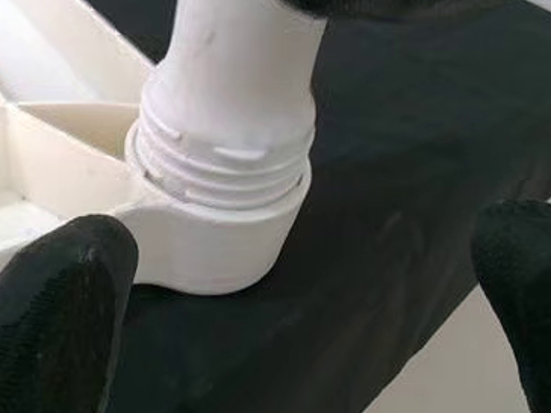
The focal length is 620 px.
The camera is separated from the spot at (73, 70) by 262 mm.
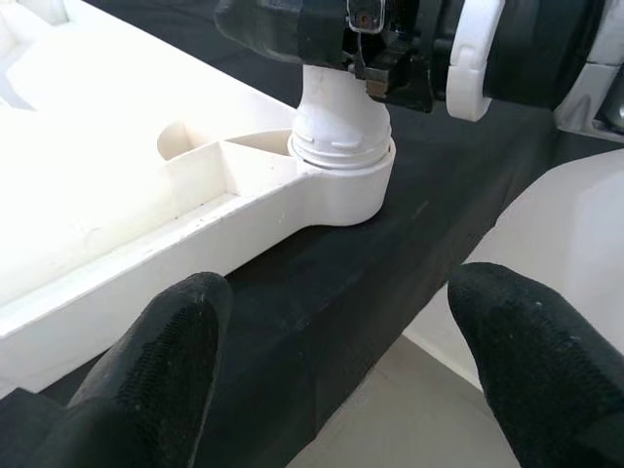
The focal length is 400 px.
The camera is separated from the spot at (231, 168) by 229 mm.
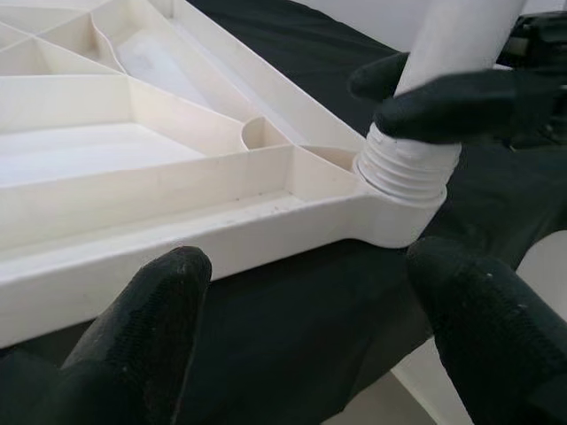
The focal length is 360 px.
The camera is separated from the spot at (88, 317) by 140 mm.
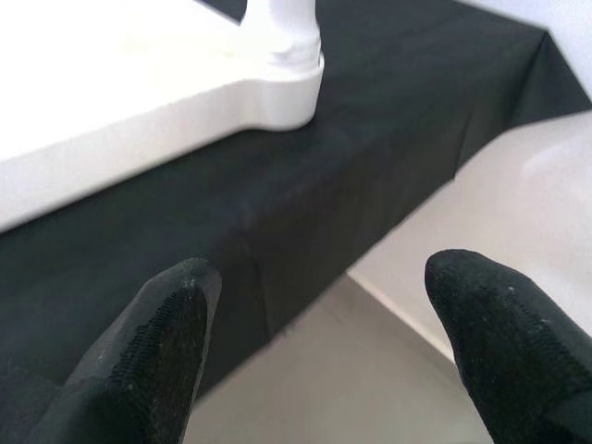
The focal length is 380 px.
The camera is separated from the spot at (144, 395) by 61 mm.
